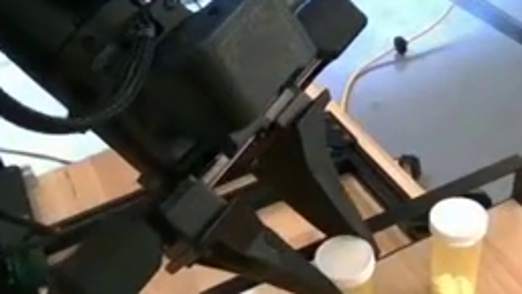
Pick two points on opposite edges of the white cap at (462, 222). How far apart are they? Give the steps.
Actual size: about 2.6 cm
Edge pixels: (429, 222), (486, 222)
Size in pixels = 486 - 429 = 57 px
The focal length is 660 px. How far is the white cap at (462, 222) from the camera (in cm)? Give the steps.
Depth = focal length * actual size / size in pixels = 660 * 2.6 / 57 = 30.1 cm
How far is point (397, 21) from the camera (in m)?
2.46
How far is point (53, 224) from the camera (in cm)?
63.9
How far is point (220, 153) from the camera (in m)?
0.26
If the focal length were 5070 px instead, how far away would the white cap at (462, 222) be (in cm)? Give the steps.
Depth = focal length * actual size / size in pixels = 5070 * 2.6 / 57 = 231.3 cm
